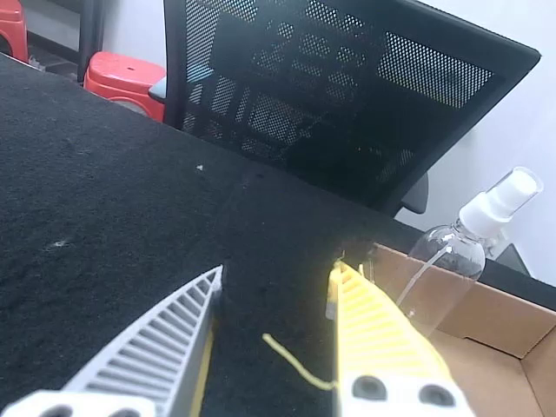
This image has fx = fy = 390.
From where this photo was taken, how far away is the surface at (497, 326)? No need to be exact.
30 cm.
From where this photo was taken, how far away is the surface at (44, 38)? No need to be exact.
202 cm.
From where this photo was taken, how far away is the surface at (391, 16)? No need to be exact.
44 cm.
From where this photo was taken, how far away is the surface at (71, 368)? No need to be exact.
20 cm.
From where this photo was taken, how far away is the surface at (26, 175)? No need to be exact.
31 cm.
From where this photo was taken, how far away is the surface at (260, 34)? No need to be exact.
52 cm.
